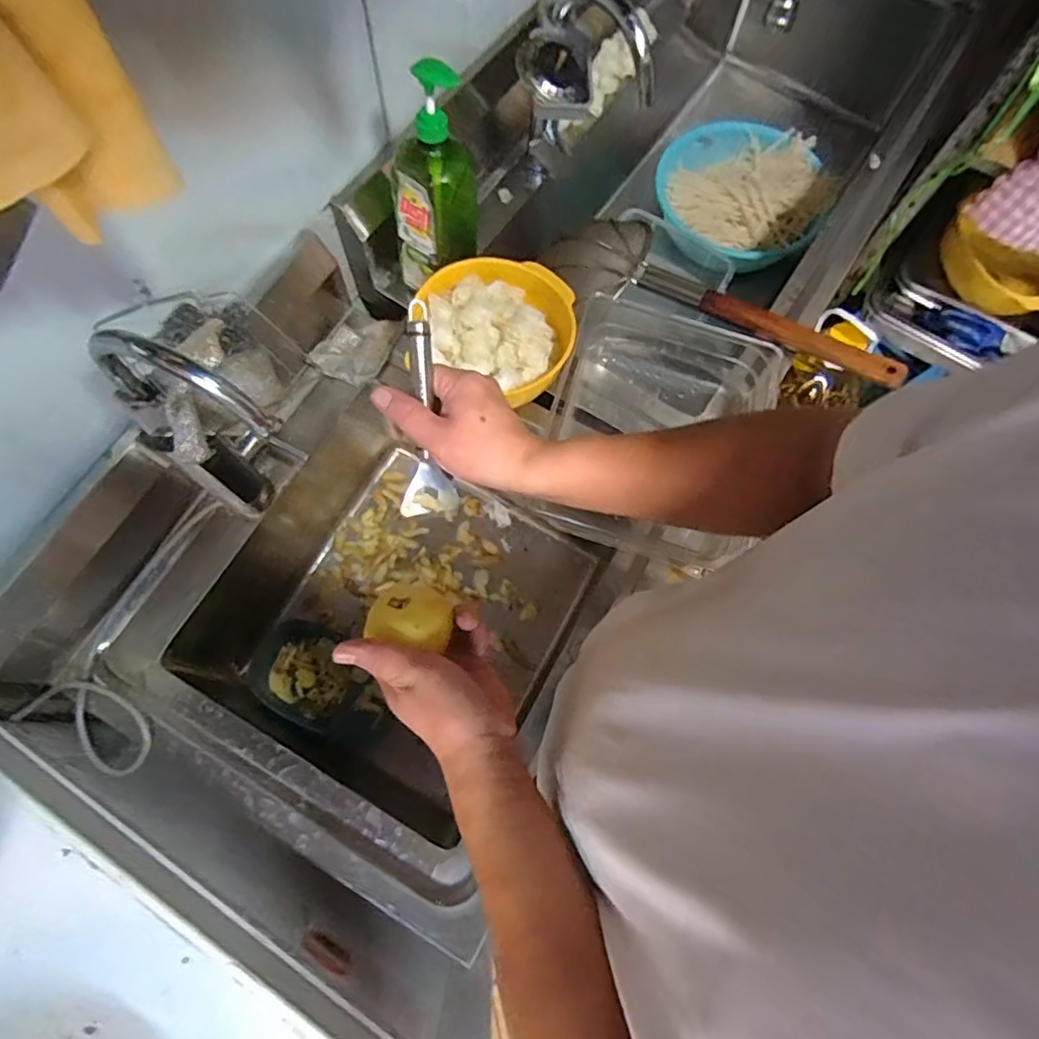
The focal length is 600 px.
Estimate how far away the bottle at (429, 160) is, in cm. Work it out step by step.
Edges: (422, 59), (442, 267)
Actual size across the line of sight ≈ 25.2 cm
Size in pixels = √((442 − 422)² + (267 − 59)²) = 209 px
Depth = focal length × actual size ÷ size in pixels = 600 × 25.2 ÷ 209 = 72.3 cm
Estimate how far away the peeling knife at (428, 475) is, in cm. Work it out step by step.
Edges: (422, 301), (414, 518)
Actual size across the line of sight ≈ 18.0 cm
Size in pixels = √((422 − 414)² + (518 − 301)²) = 217 px
Depth = focal length × actual size ÷ size in pixels = 600 × 18.0 ÷ 217 = 49.8 cm
